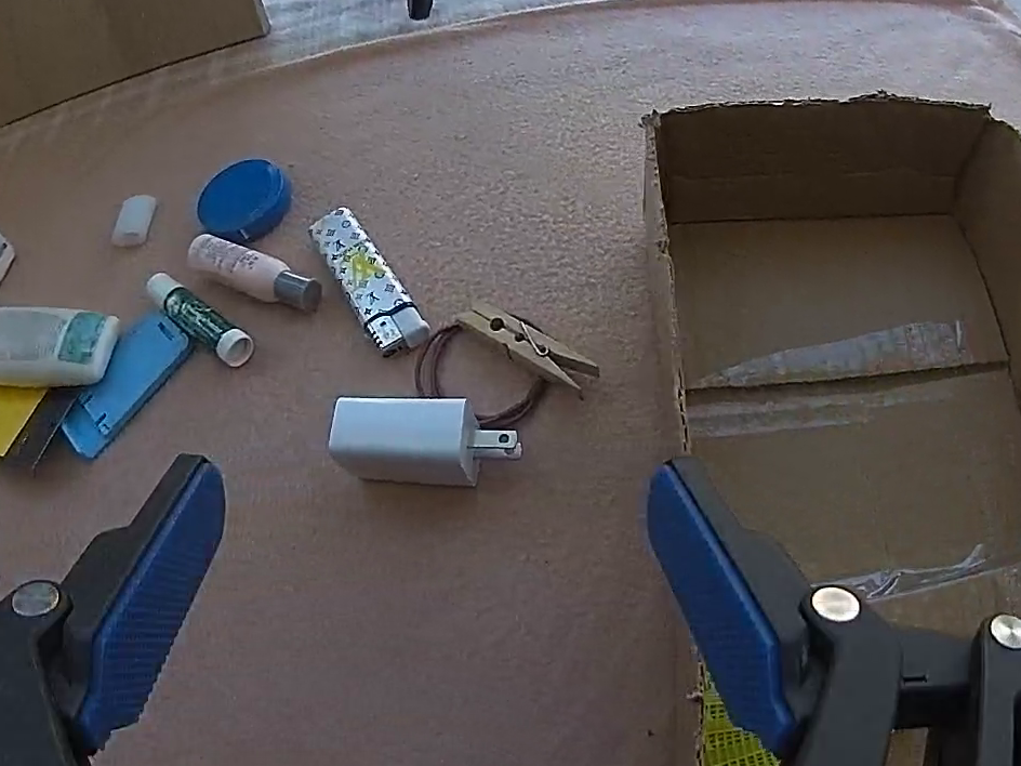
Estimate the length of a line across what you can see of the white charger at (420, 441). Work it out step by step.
True span ≈ 6.6 cm
Endpoints: (327, 441), (521, 443)
Span in the image = √((521 - 327)² + (443 - 441)²) = 194 px
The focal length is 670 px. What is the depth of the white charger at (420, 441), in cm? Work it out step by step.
Distance from the camera = focal length × true span / span in the image = 670 × 6.6 / 194 = 22.8 cm
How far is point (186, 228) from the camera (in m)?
0.35
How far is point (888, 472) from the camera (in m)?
0.20
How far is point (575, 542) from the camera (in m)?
0.22
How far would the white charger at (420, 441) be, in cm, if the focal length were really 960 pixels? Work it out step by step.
Distance from the camera = focal length × true span / span in the image = 960 × 6.6 / 194 = 32.7 cm
